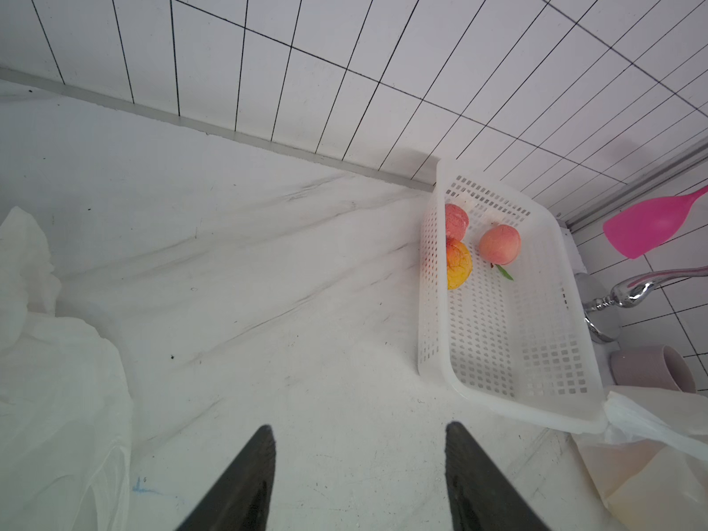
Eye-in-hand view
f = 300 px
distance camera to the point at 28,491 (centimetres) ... 22.2
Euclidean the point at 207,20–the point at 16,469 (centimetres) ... 44.4
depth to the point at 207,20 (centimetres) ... 34.9
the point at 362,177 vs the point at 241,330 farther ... point at 362,177
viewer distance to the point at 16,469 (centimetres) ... 22.4
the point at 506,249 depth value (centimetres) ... 52.2
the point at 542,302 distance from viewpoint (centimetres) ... 50.7
